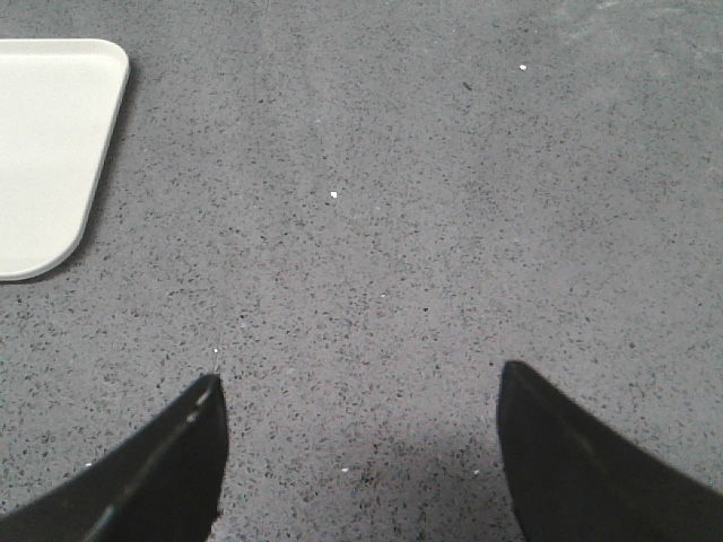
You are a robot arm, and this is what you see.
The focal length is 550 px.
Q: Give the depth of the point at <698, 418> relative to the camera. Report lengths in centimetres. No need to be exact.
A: Around 30 cm.
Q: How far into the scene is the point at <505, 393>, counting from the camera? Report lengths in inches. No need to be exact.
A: Looks like 4 in.
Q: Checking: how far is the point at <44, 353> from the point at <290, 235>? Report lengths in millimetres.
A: It's about 154 mm.
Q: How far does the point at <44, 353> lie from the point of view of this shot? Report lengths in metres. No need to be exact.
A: About 0.31 m.
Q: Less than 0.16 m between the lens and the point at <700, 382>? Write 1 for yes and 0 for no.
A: 0
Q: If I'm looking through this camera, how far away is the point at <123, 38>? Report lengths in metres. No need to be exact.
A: Looks like 0.47 m.
